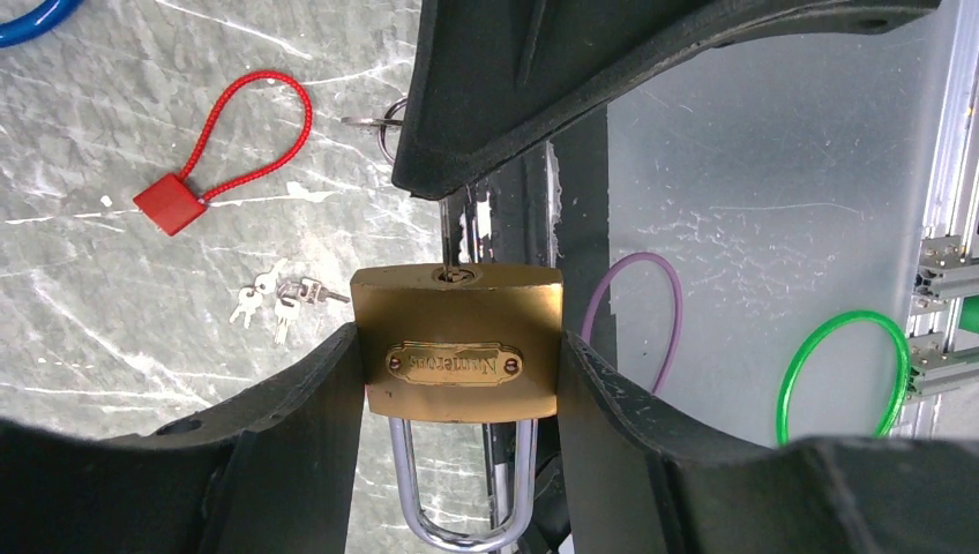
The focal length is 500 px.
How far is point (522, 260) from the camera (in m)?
0.43
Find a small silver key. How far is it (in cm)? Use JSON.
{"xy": [286, 305], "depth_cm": 39.0}
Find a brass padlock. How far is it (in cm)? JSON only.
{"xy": [460, 328], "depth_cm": 13.4}
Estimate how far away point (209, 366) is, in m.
0.39
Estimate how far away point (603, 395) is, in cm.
9.3
